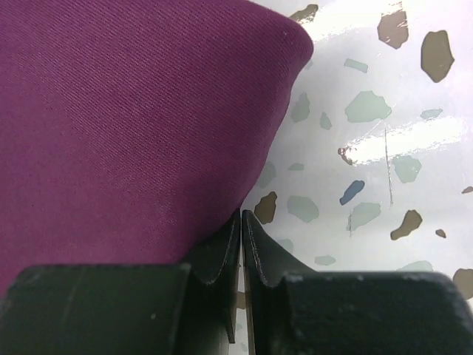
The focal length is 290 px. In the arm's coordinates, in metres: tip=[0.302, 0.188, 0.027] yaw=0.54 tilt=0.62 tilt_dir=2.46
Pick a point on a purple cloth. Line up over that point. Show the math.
Purple cloth: at (143, 107)
Going straight down, the gripper lands at: (247, 205)
Error right in the image ≈ -0.019 m
Error up in the image ≈ 0.057 m
Image right, in the arm's axes = (cos(yaw), sin(yaw)) = (cos(0.54), sin(0.54)) = (0.858, 0.514)
Image up, in the arm's axes = (-sin(yaw), cos(yaw)) = (-0.514, 0.858)
Move = error right × image right + error up × image up = -0.019 × (0.858, 0.514) + 0.057 × (-0.514, 0.858) = (-0.046, 0.039) m
New position = tip + move = (0.302, 0.188) + (-0.046, 0.039) = (0.256, 0.227) m
Length of the move = √((-0.046)² + 0.039²) = 0.060 m
Lined up to begin with (within 0.02 m)? 0.060 ≥ 0.02, so no
